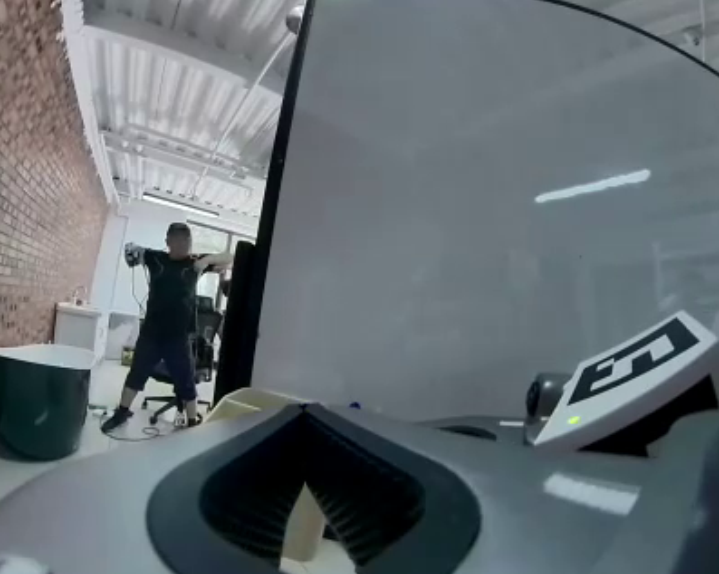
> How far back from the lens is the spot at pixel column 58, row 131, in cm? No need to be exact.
101
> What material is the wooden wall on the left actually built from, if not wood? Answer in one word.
Brick
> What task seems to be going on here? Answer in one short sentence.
Someone in the background stands with both arms raised, perhaps controlling or testing equipment, but the exact task isn't clear.
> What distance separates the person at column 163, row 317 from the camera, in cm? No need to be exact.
170
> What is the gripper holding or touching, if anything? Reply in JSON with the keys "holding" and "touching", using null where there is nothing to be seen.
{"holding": null, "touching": null}
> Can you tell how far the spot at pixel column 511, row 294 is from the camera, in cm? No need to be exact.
29
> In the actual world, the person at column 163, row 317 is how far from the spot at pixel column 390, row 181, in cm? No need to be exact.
207
